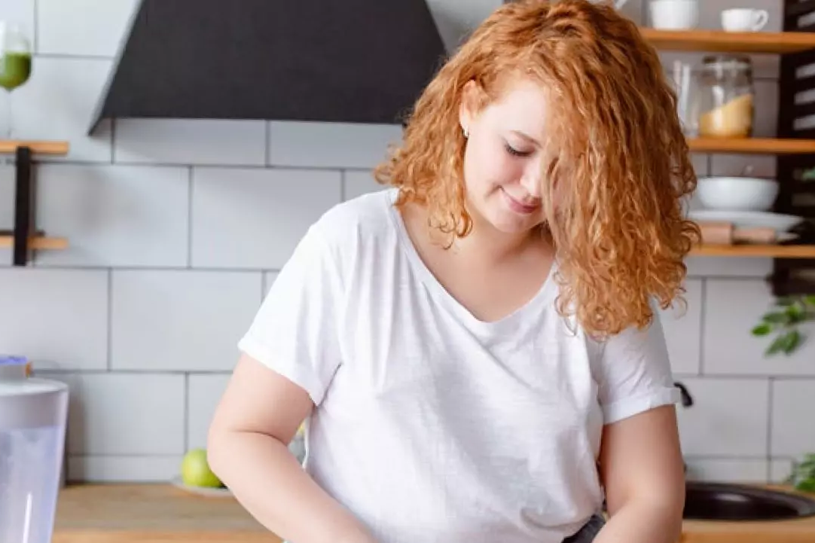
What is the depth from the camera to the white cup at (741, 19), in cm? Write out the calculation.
Edge pixels: (720, 19), (768, 19)
Real size across the view ≈ 9.1 cm
Size in the image = 768 - 720 = 48 px
Focal length ≈ 1360 px
Distance = focal length · real size / size in the image = 1360 · 9.1 / 48 = 257.8 cm
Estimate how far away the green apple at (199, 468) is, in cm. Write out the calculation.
Edge pixels: (181, 481), (220, 481)
Real size across the view ≈ 7.3 cm
Size in the image = 220 - 181 = 39 px
Distance = focal length · real size / size in the image = 1360 · 7.3 / 39 = 254.6 cm
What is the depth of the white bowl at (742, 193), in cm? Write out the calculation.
Edge pixels: (696, 192), (777, 195)
Real size across the view ≈ 15.7 cm
Size in the image = √((777 - 696)² + (195 - 192)²) = 81 px
Distance = focal length · real size / size in the image = 1360 · 15.7 / 81 = 263.6 cm
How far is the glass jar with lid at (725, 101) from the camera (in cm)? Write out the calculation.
Edge pixels: (725, 55), (726, 137)
Real size across the view ≈ 15.8 cm
Size in the image = √((726 - 725)² + (137 - 55)²) = 82 px
Distance = focal length · real size / size in the image = 1360 · 15.8 / 82 = 262.0 cm
